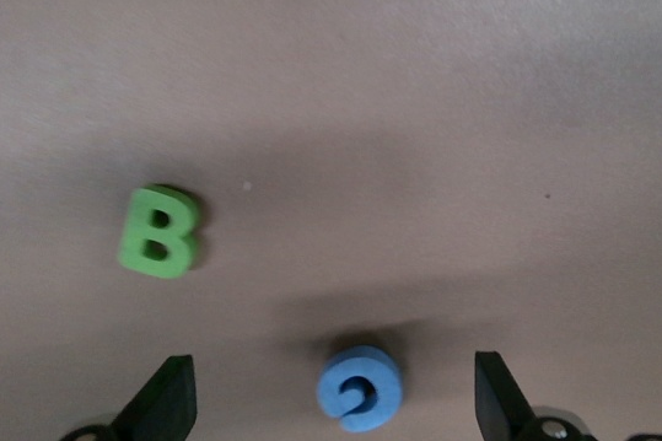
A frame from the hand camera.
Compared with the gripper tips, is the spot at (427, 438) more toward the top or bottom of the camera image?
Bottom
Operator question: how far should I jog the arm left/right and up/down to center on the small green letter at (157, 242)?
Left 66 millimetres, up 38 millimetres
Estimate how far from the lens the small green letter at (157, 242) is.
176 millimetres
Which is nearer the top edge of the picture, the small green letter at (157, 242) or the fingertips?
The small green letter at (157, 242)
